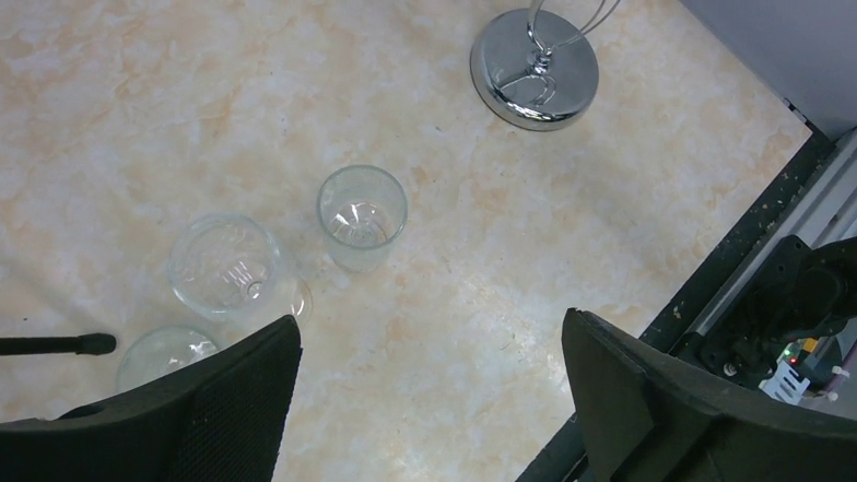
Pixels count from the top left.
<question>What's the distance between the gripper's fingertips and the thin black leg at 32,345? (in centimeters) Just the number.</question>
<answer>36.1</answer>
